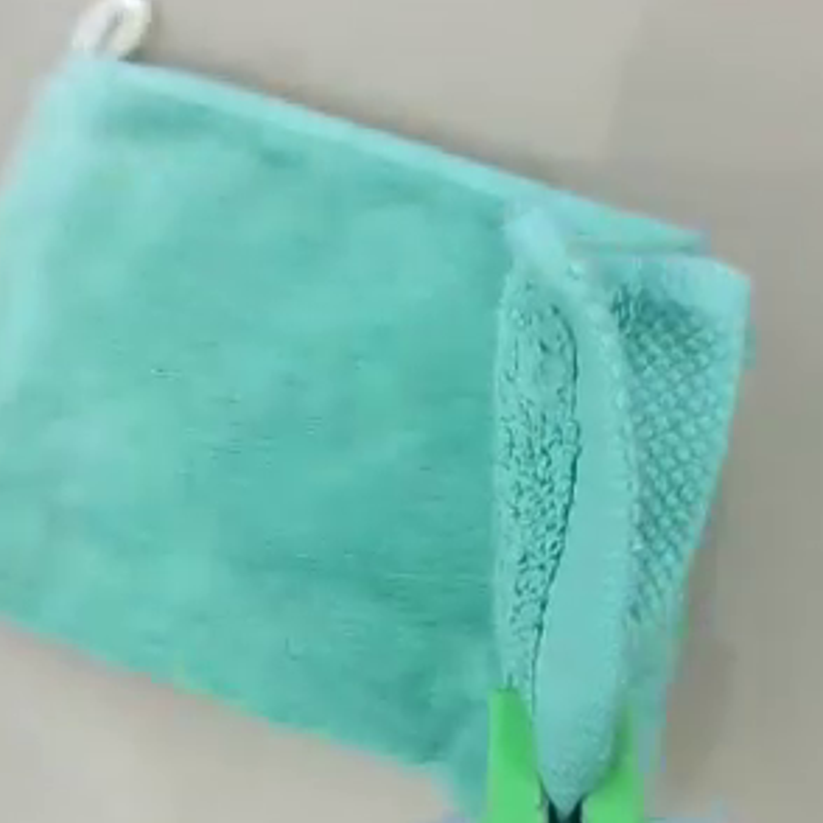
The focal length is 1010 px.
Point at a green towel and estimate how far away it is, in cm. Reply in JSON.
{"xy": [328, 429], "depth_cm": 27.9}
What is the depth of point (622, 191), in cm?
27.1
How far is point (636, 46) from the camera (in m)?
0.265
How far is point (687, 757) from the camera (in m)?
0.297
